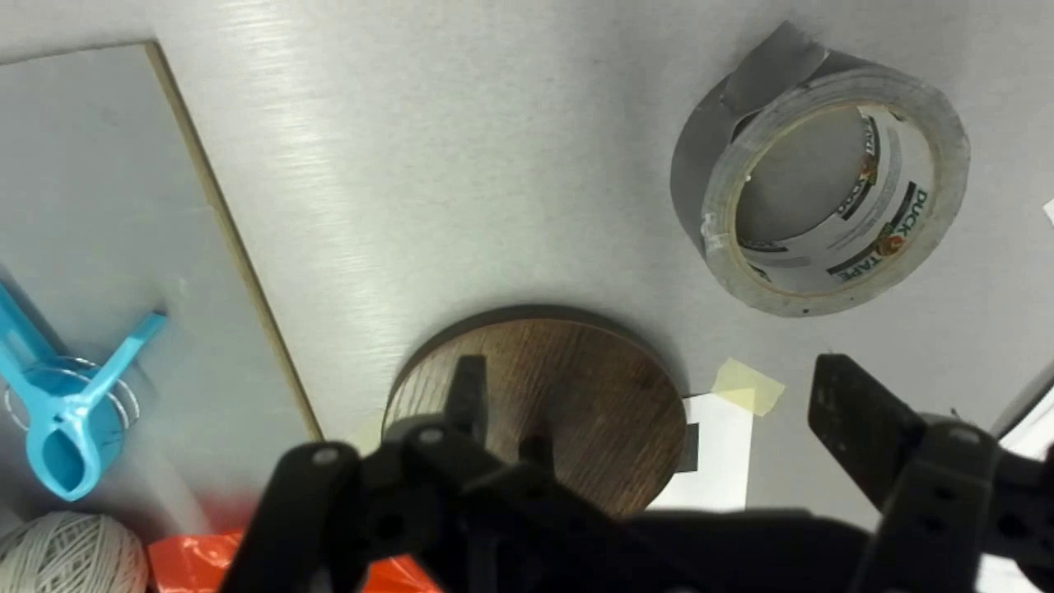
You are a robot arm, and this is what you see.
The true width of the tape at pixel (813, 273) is 10.8 centimetres.
